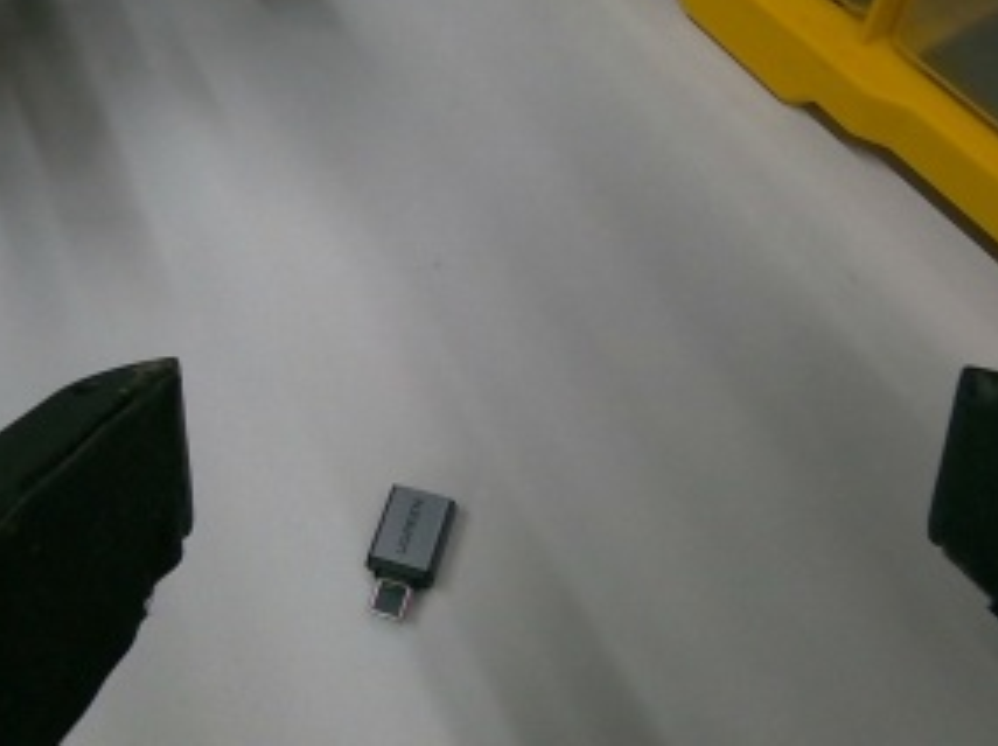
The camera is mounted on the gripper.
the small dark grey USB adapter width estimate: 0.015 m
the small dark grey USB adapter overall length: 0.026 m
